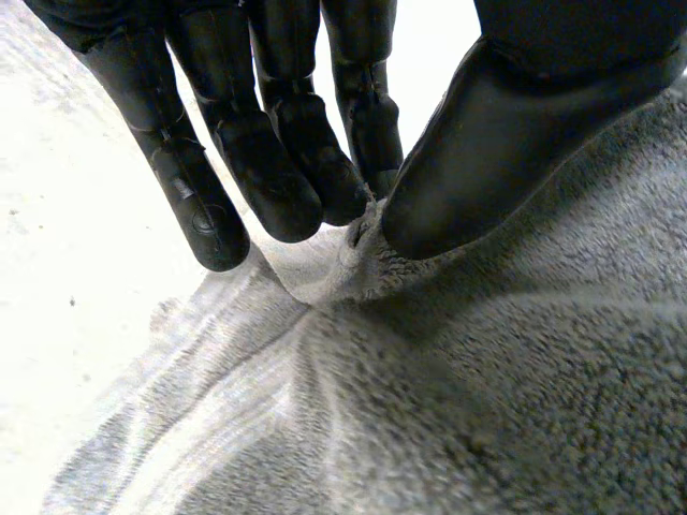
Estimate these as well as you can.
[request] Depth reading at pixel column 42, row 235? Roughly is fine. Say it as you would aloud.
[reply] fifty centimetres
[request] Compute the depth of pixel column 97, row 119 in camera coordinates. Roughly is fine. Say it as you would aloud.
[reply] fifty-three centimetres
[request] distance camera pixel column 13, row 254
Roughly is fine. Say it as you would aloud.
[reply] forty-nine centimetres
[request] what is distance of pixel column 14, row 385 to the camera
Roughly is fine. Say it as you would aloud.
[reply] forty-nine centimetres
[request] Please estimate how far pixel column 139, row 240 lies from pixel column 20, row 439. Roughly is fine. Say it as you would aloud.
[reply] twenty-seven centimetres
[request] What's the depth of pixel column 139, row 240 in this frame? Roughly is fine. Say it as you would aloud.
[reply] fifty-six centimetres
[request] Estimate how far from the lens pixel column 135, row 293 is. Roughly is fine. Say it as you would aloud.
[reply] fifty-six centimetres
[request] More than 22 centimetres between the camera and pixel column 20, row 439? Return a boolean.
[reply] true
